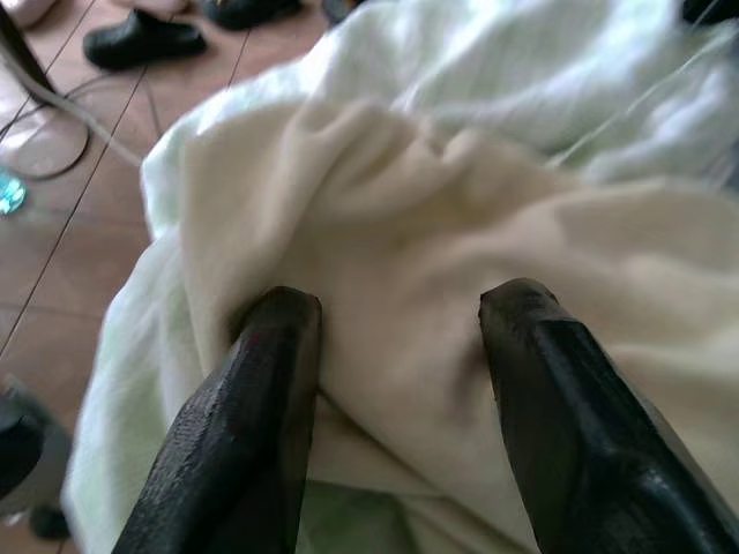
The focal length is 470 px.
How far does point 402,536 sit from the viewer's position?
0.305ft

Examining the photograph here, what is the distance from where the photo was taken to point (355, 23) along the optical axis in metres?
0.209

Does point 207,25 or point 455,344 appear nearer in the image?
point 455,344

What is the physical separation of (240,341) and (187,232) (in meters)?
0.036

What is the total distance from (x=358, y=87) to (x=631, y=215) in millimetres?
120

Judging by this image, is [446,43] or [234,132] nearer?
[234,132]

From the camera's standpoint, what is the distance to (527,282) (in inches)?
3.53

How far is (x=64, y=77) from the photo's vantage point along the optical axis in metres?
0.984

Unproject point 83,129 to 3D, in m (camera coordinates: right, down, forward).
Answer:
(-0.569, -0.283, 0.937)

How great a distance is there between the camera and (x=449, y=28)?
0.198 meters

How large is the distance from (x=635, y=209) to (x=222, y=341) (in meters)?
0.112

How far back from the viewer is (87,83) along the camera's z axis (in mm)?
985

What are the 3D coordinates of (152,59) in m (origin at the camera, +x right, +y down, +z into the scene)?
(-0.471, -0.465, 1.026)

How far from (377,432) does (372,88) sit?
0.152 m

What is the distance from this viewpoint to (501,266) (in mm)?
113

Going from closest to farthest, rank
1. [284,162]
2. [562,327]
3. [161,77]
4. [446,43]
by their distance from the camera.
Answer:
1. [562,327]
2. [284,162]
3. [446,43]
4. [161,77]

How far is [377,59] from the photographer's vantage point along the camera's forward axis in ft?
0.660

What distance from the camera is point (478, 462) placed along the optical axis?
0.277 ft

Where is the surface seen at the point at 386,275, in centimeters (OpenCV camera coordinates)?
(0.5, 0.1, 11.0)

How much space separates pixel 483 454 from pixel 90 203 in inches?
38.57

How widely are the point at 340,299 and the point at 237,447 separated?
0.159ft

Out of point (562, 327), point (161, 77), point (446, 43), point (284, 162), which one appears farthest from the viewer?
point (161, 77)

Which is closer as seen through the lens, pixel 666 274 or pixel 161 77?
pixel 666 274
